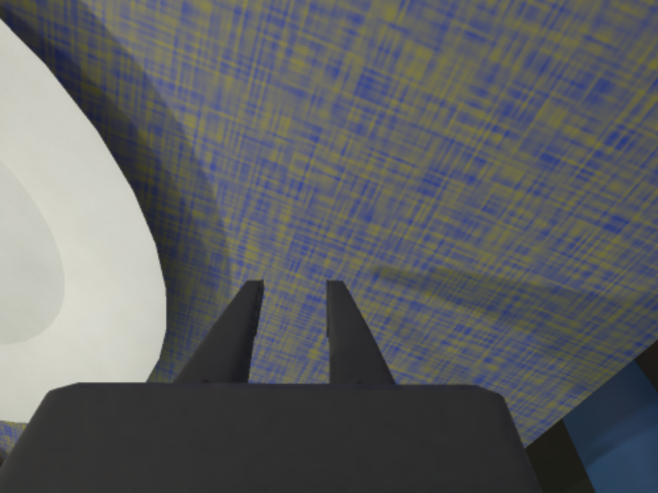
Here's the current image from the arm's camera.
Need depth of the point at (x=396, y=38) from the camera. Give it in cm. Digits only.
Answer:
12.2
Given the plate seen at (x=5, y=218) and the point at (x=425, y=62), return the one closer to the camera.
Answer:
point at (x=425, y=62)
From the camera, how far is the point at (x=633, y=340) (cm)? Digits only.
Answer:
17.2
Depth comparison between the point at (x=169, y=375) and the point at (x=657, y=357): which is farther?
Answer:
point at (x=657, y=357)
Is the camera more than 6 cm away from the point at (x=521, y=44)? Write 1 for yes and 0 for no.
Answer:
1
